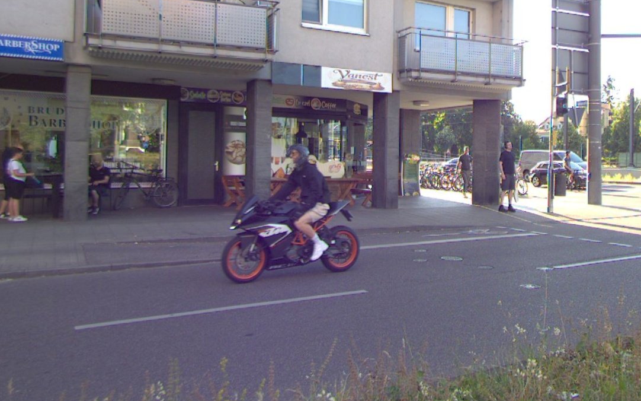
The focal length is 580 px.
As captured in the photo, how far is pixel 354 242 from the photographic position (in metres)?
7.92

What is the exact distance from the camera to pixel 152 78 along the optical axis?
14.7m

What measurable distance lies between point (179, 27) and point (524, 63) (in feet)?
30.2

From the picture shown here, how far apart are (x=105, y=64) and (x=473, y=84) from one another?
939cm

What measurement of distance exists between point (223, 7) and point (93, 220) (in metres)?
5.13

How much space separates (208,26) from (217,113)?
4.30m

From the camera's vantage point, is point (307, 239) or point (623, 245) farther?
point (623, 245)

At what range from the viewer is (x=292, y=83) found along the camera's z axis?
15801 mm

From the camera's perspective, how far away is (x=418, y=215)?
44.5 feet

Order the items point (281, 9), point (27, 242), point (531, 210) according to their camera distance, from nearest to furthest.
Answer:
point (27, 242), point (281, 9), point (531, 210)

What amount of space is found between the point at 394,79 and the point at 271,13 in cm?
394

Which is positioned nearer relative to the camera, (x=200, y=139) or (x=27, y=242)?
(x=27, y=242)

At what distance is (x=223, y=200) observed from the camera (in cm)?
1638

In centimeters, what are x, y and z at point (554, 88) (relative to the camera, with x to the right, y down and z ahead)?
(657, -301, 1553)

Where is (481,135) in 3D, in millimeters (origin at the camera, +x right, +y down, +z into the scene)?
(4885, -1879, 17179)

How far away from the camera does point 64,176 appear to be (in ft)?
41.9

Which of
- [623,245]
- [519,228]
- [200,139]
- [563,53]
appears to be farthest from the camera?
[563,53]

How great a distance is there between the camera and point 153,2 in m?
12.2

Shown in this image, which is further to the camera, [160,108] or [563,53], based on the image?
[563,53]

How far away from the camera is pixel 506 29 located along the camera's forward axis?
1669cm

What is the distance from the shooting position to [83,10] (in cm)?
1248

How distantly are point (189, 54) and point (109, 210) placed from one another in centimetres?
385

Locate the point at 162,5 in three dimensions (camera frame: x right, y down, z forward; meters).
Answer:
(-3.16, -3.83, 12.21)
